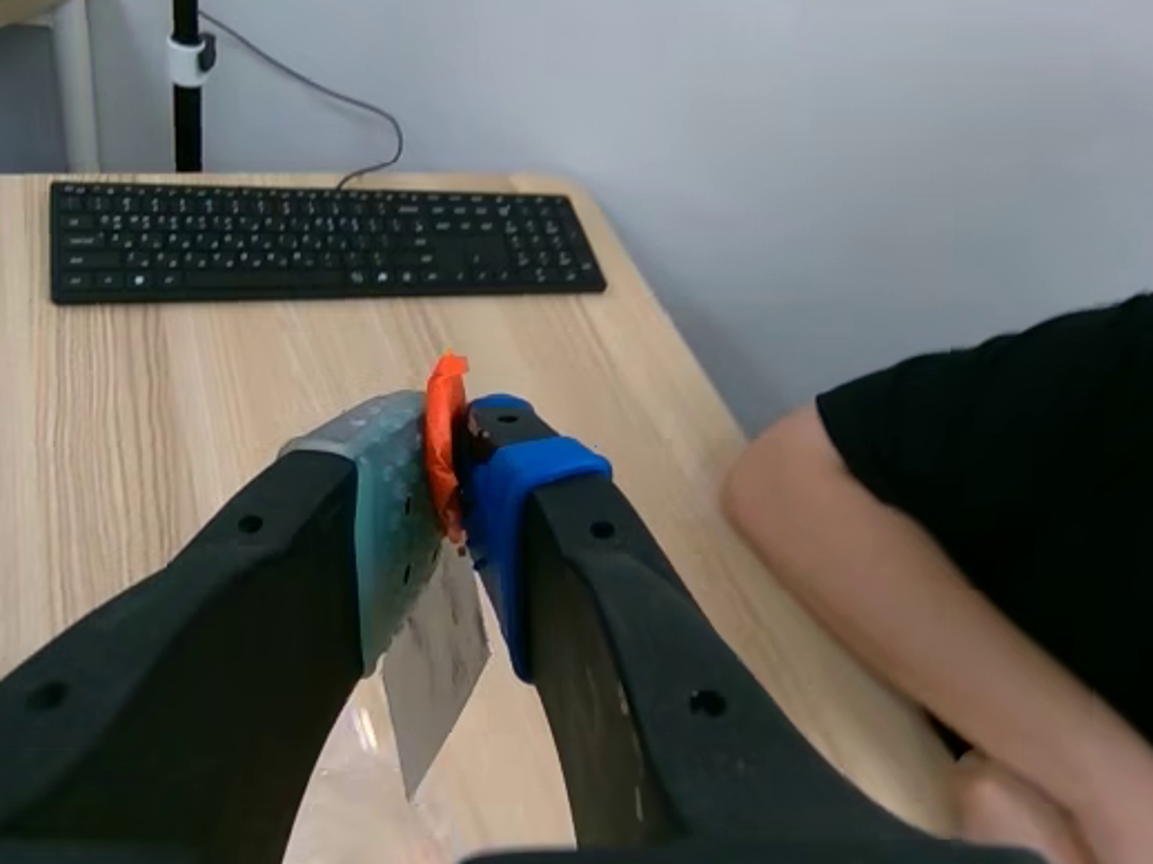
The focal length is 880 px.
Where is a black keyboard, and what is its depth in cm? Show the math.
Location: (326, 237)
Opposite edges: (50, 243), (588, 243)
Size in the image = 588 - 50 = 538 px
True size: about 41.0 cm
Distance from the camera = focal length * true size / size in the image = 880 * 41.0 / 538 = 67.1 cm
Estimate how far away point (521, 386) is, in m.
0.64
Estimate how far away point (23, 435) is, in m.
0.51
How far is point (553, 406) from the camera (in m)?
0.63
